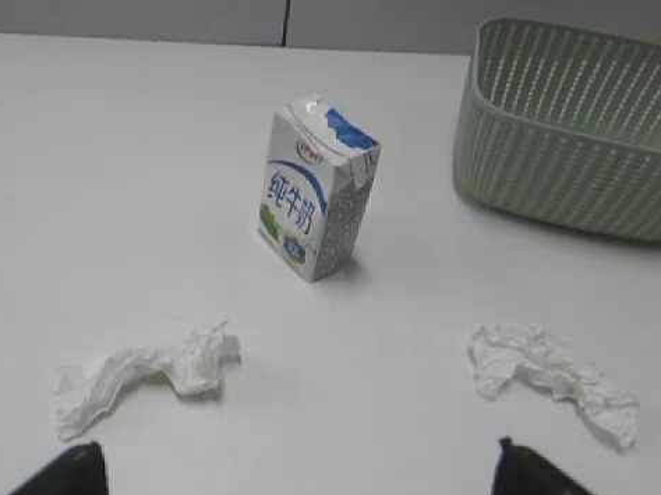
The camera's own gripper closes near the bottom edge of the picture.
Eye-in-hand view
From the fingertips, the distance to the milk carton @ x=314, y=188 comes to 31.1 centimetres.
